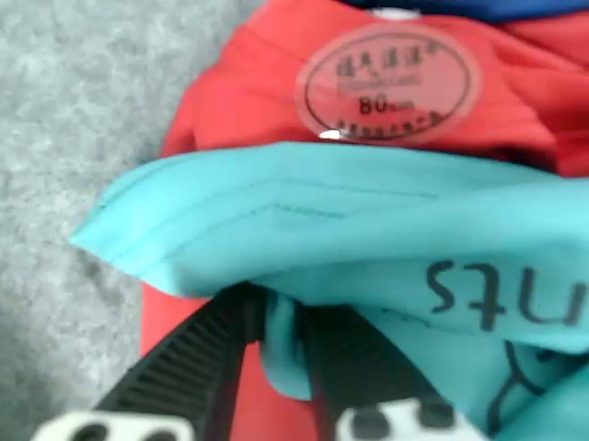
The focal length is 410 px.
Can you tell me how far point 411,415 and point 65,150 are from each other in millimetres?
107

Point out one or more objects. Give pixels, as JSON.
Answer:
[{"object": "teal shirt", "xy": [367, 239]}, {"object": "red shirt", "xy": [277, 102]}]

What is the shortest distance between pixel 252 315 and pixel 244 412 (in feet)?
0.13

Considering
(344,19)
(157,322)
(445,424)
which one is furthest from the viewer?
(157,322)

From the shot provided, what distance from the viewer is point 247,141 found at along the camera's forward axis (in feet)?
0.35

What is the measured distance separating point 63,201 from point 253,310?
0.06 meters

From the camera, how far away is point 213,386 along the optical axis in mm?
87

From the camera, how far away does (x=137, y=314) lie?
0.407ft

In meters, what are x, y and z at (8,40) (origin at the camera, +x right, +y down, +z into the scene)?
(-0.074, -0.047, 0.108)

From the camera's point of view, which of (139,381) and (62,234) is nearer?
(139,381)

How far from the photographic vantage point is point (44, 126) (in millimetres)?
112

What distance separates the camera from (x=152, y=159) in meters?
0.12

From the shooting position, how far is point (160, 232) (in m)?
0.10

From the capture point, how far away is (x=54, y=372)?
4.95 inches

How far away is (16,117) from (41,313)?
0.184 ft

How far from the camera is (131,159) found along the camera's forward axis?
0.379 ft

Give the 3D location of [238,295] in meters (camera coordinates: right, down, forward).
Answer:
(-0.015, 0.020, 0.115)

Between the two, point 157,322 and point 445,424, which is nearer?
point 445,424
